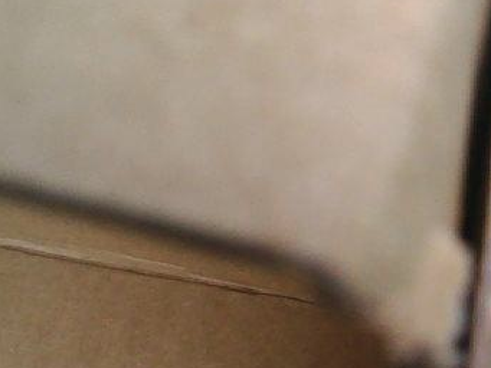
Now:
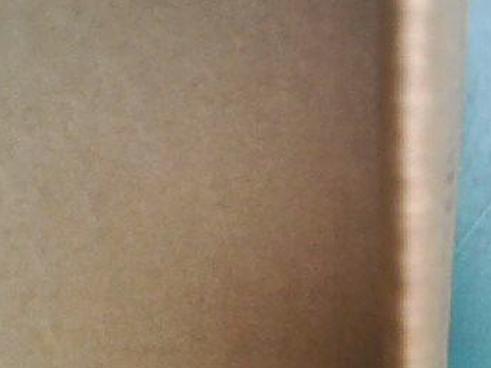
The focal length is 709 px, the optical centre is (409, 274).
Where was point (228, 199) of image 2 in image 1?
out of view
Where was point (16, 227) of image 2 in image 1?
out of view
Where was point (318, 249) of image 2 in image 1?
out of view
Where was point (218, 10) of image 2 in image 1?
out of view
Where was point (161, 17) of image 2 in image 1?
out of view
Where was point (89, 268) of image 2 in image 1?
out of view
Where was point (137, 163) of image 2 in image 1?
out of view
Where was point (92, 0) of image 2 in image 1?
out of view
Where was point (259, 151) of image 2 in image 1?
out of view
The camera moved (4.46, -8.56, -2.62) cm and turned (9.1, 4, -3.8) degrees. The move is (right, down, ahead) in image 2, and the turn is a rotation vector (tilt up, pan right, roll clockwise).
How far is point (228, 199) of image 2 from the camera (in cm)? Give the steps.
Match in image 1: out of view, so can't triangulate
Depth ≈ 17.6 cm
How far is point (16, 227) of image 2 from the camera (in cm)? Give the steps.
Match in image 1: out of view, so can't triangulate
Depth ≈ 18.0 cm
